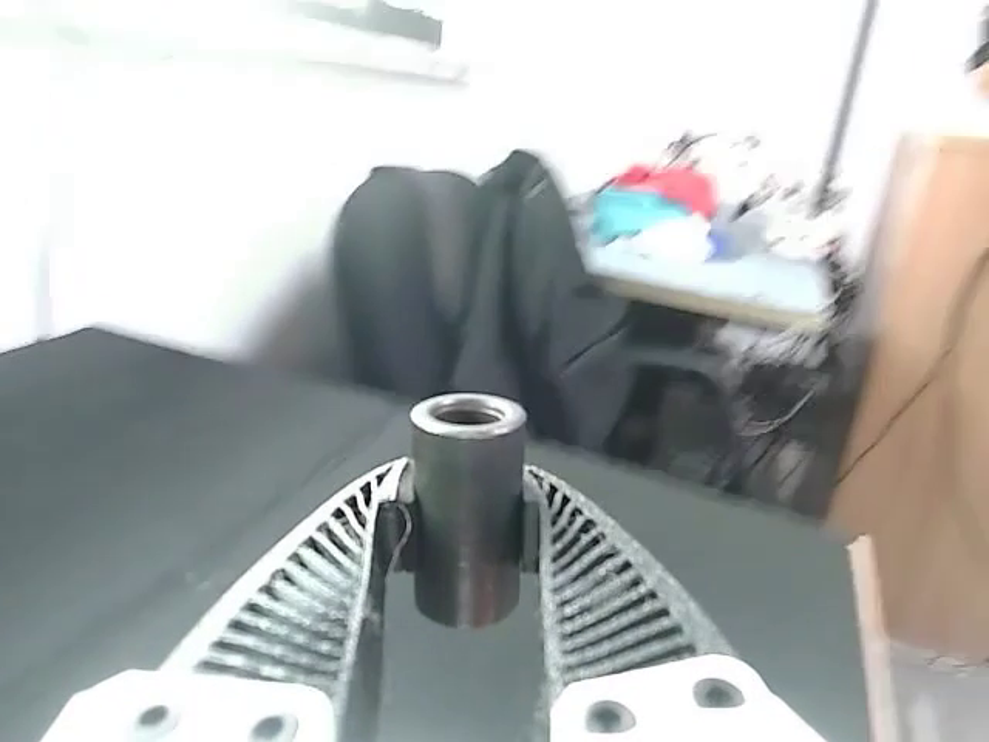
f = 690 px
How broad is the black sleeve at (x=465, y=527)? 1.9cm
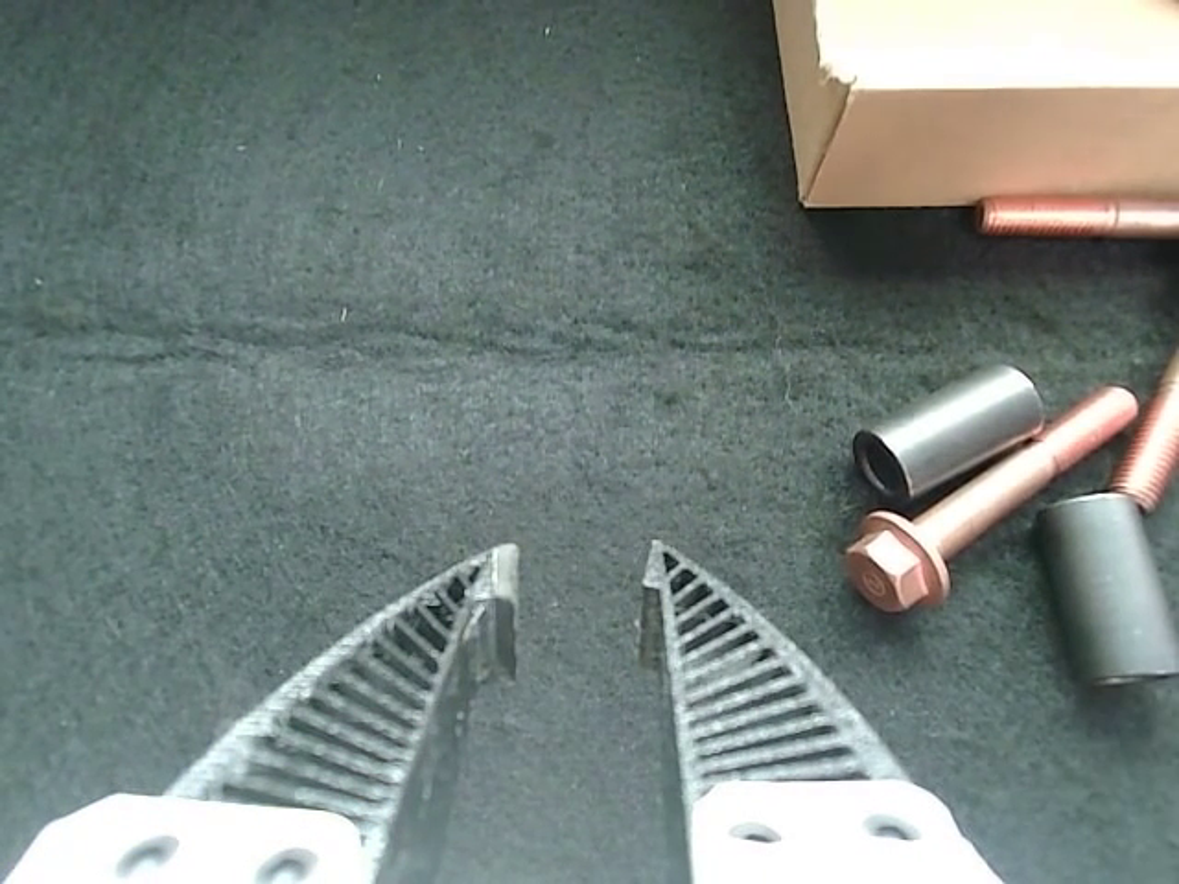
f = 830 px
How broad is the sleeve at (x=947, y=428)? 1.5cm
